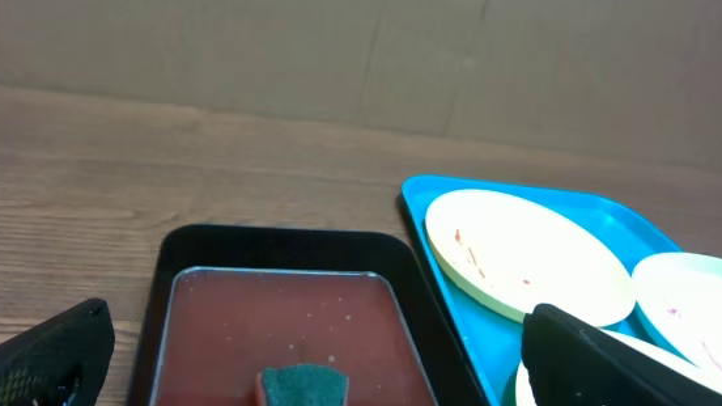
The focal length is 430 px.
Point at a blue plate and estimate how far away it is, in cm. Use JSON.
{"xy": [619, 225], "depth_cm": 50.0}
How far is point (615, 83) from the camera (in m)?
0.650
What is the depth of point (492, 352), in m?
0.309
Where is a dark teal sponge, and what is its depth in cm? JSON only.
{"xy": [301, 385], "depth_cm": 23.1}
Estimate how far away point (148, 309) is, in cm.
27.9
